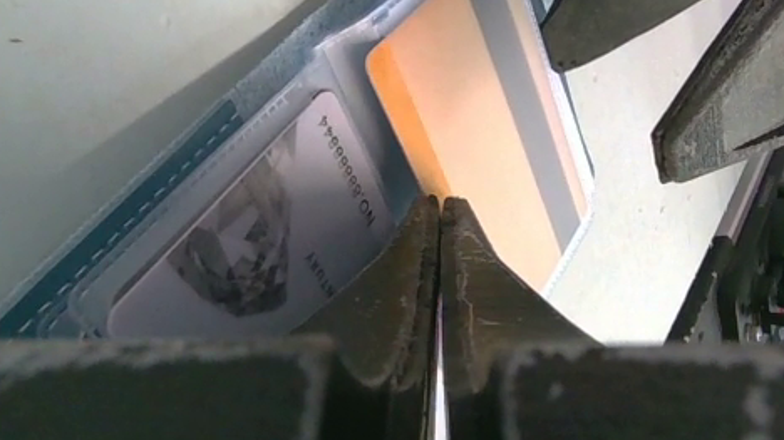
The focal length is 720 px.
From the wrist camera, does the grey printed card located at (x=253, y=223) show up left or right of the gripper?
Left.
